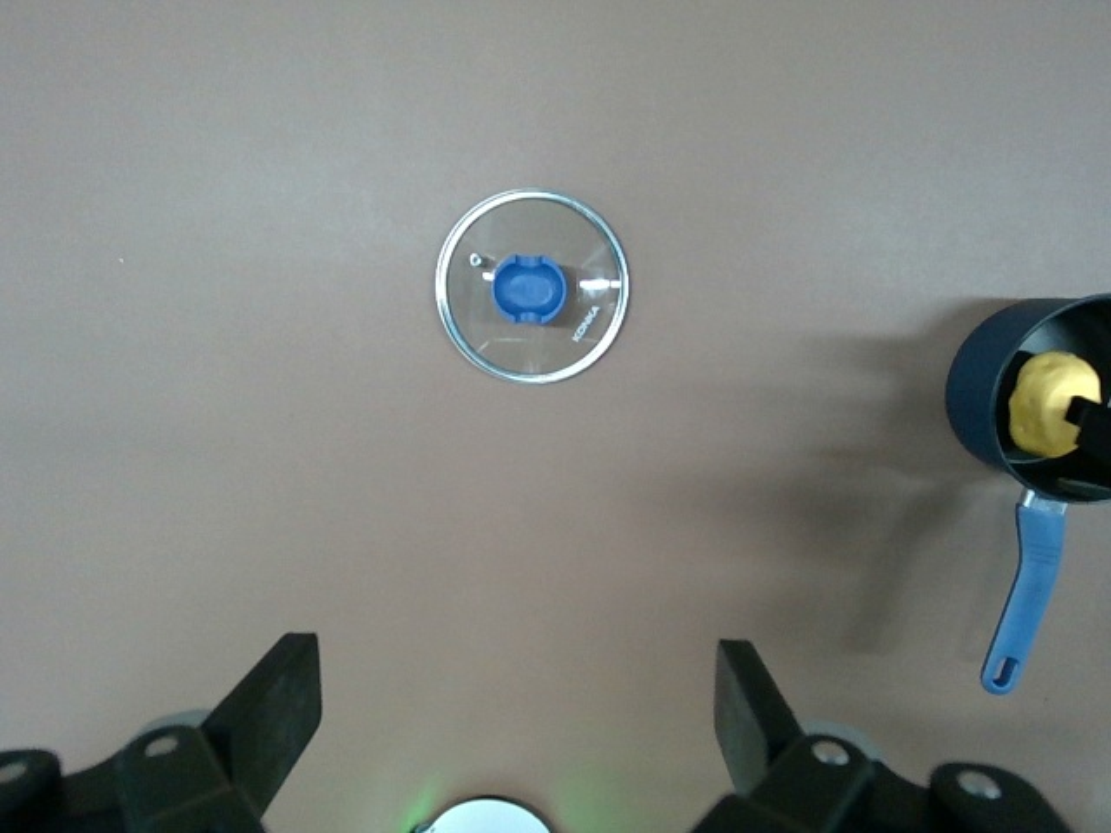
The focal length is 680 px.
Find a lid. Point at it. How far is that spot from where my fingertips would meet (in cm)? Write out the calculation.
Where the fingertips would meet: pixel (518, 678), depth ≈ 16.4 cm
Lid: pixel (530, 287), depth ≈ 55.4 cm
Ahead = object depth − fingertip depth = 55.4 − 16.4 = 39.0 cm
Right of the fingertips ≈ -1.5 cm
Down from the fingertips ≈ -17.5 cm
Distance = √(ahead² + right² + down²) = √(39.0² + (-1.5)² + (-17.5)²) = 42.8 cm
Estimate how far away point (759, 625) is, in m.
0.67
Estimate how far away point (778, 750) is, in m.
0.11
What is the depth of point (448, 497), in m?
0.65
